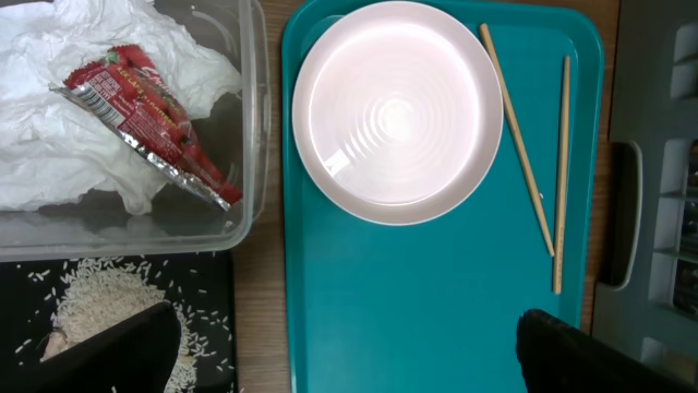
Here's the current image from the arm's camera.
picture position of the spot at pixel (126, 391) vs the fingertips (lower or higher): lower
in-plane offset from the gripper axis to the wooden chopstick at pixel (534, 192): 18 centimeters right; 8 centimeters down
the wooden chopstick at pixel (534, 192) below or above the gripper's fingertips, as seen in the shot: above
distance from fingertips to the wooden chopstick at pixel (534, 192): 32 centimeters
